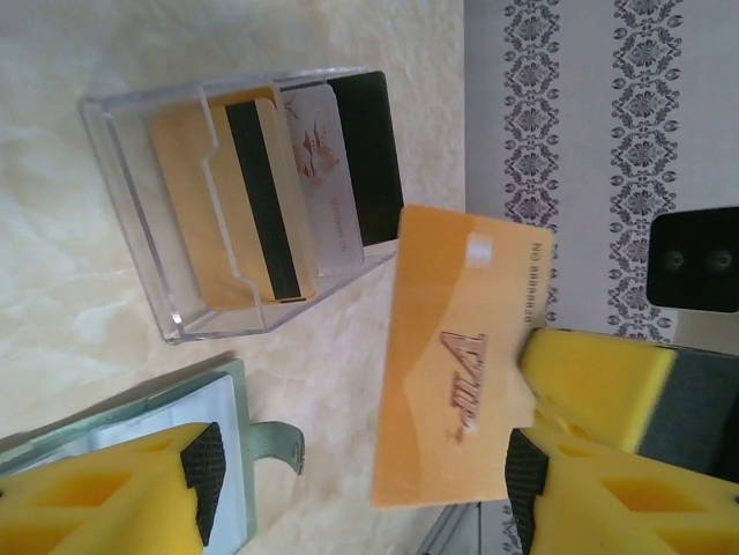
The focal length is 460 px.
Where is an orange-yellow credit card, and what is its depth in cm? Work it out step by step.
Pixel: (473, 272)
Endpoints: (447, 503), (479, 216)
Size in pixels = √((479 − 447)² + (503 − 216)²) = 289 px
Physical size ≈ 8.5 cm
Distance = focal length × physical size ÷ size in pixels = 460 × 8.5 ÷ 289 = 13.5 cm
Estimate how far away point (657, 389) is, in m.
0.13
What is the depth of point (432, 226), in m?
0.13
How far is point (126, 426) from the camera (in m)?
0.18
